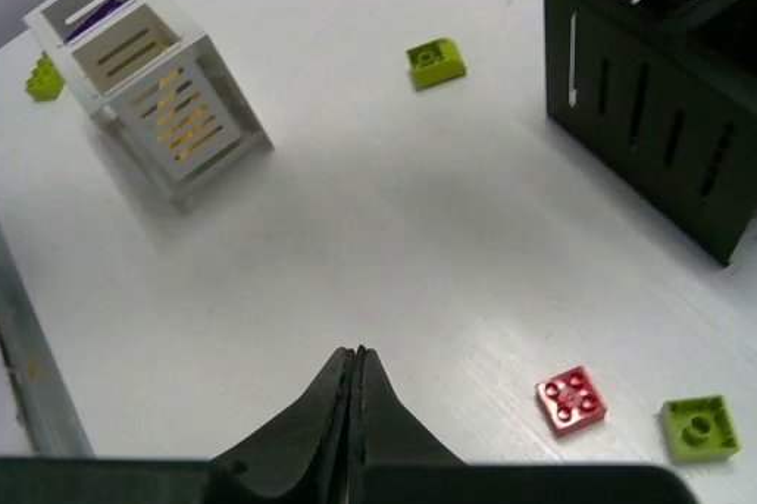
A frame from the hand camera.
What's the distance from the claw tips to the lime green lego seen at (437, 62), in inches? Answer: The fingertips are 17.5 inches from the lime green lego seen at (437, 62).
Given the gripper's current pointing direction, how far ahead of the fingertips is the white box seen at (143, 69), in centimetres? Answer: Around 32.0 centimetres forward.
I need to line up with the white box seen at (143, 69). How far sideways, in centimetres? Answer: Something like 17.4 centimetres left.
